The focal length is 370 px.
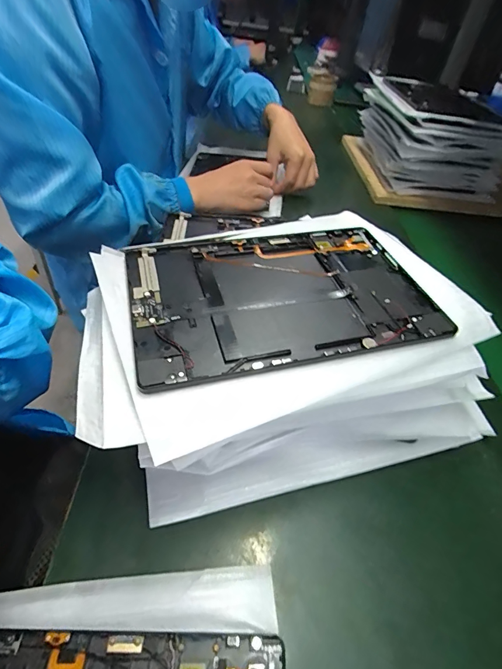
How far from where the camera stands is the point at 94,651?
218 millimetres

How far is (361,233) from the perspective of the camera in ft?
1.196

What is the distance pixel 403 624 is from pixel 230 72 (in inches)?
29.48

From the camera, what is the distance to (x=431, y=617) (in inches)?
9.62

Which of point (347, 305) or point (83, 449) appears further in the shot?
point (83, 449)

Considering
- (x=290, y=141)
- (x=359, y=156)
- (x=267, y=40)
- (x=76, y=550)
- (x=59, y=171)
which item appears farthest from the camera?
(x=267, y=40)

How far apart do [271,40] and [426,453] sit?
3.556ft

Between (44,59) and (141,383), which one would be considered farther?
(44,59)

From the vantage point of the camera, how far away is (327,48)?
104.4cm

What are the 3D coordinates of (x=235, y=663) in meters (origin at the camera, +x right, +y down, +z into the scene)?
(-0.009, 0.190, 0.217)

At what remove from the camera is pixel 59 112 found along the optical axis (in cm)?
39.7

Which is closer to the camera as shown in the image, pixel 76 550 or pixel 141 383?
pixel 141 383

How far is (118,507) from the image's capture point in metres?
0.283

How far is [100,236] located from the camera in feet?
1.610

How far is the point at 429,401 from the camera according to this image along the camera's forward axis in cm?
28.4

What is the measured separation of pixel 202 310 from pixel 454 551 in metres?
0.254

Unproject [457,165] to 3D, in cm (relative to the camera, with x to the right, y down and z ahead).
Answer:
(30.4, -24.9, 55.1)

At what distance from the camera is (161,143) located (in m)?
0.570

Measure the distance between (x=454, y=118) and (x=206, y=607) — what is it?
582mm

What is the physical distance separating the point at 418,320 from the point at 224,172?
1.270 ft

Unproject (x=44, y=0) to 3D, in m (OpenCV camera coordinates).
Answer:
(-0.189, -0.304, 0.341)

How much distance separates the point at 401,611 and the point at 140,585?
17.2cm

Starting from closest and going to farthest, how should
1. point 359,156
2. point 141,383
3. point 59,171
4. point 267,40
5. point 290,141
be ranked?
point 141,383, point 59,171, point 290,141, point 359,156, point 267,40
